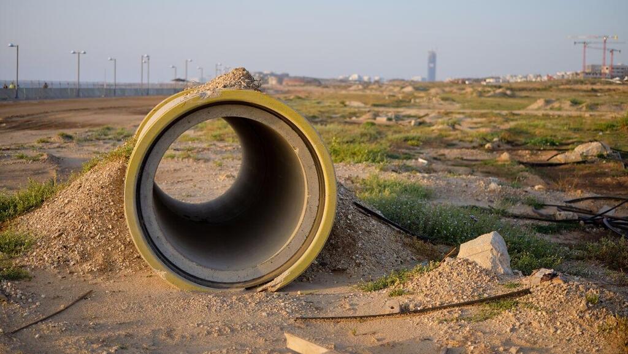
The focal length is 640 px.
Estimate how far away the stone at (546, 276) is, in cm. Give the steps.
Opposite edges: (527, 284), (560, 273)
Actual span ~ 34.6 cm
Apparent span = sqrt((560 - 527)**2 + (284 - 273)**2) = 35 px
Depth = focal length * actual span / apparent span = 640 * 34.6 / 35 = 632.7 cm
